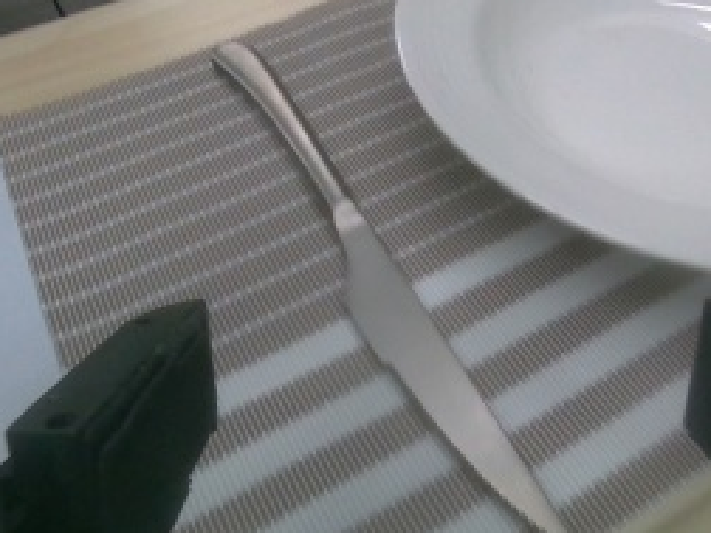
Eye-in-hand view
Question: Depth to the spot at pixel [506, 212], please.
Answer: About 20.8 centimeters.

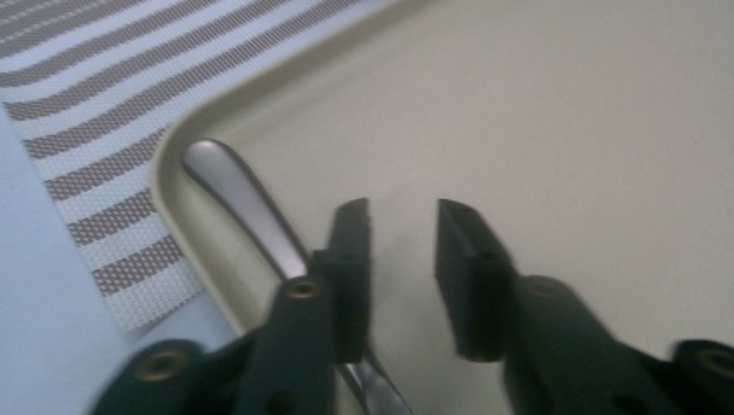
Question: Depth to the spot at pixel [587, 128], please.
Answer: About 16.1 centimeters.

